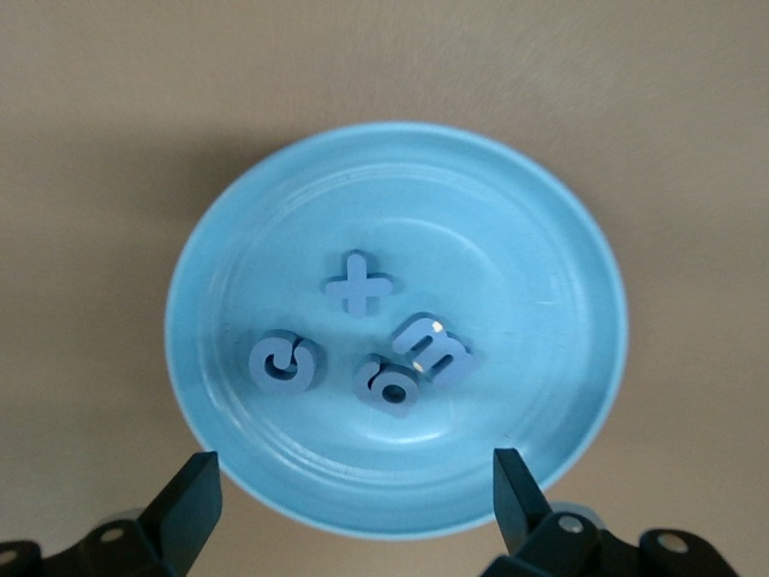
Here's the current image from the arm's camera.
For my lab report, what is the width of the blue plate?
(a) 19.3 centimetres
(b) 9.5 centimetres
Answer:
a
